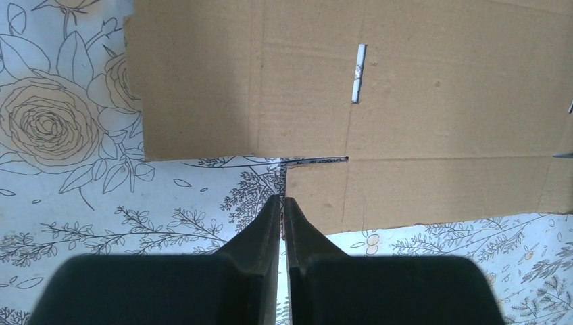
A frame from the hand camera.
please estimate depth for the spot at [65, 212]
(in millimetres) 135
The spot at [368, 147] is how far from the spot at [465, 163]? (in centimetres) 8.0
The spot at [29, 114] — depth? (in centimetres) 11.9
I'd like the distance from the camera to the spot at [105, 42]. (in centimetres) 11.8
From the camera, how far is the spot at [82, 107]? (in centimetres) 12.3
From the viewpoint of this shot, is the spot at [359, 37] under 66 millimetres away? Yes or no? no
